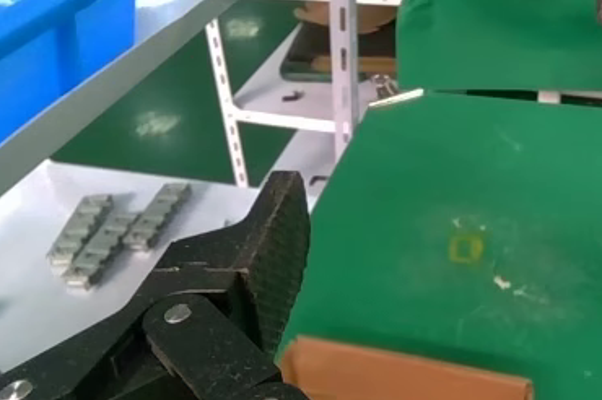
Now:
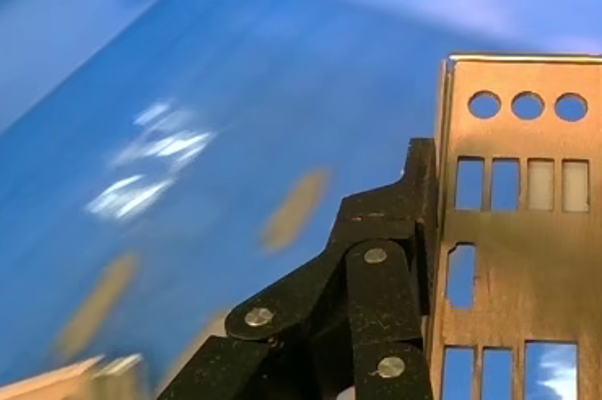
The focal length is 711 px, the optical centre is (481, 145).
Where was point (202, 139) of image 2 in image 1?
out of view
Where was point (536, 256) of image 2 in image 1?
out of view
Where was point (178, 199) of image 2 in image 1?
out of view
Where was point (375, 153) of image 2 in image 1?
out of view
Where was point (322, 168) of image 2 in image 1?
out of view
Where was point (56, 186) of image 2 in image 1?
out of view
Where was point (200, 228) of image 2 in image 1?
out of view
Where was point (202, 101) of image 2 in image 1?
out of view
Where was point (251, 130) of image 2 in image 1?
out of view
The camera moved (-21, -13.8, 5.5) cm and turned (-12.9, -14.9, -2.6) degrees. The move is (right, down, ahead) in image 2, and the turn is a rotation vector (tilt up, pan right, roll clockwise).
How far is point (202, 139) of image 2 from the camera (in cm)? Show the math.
Same point in image 1: out of view, so can't triangulate
Depth ≈ 31.2 cm
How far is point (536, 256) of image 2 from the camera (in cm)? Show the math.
Same point in image 1: out of view, so can't triangulate
Depth ≈ 15.7 cm
